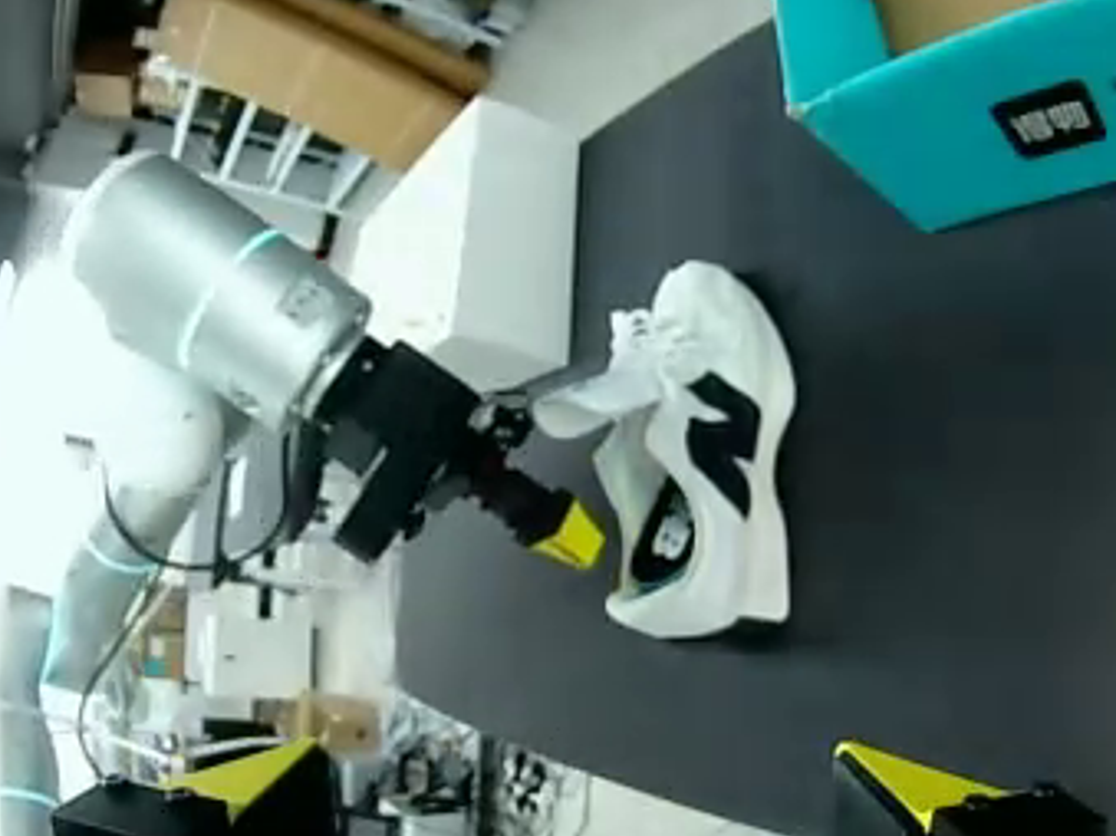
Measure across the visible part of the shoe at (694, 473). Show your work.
Physical span ≈ 23.5 cm
Endpoints: (635, 314), (748, 616)
Span in pixels = sqrt((748 - 635)^2 + (616 - 314)^2) = 322 px
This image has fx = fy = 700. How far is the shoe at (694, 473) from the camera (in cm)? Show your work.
Depth = focal length * physical span / span in pixels = 700 * 23.5 / 322 = 51.1 cm
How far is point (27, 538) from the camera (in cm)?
367.4
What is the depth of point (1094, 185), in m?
0.301
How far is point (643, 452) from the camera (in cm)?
48.0
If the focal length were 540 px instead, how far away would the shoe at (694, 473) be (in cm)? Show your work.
Depth = focal length * physical span / span in pixels = 540 * 23.5 / 322 = 39.4 cm
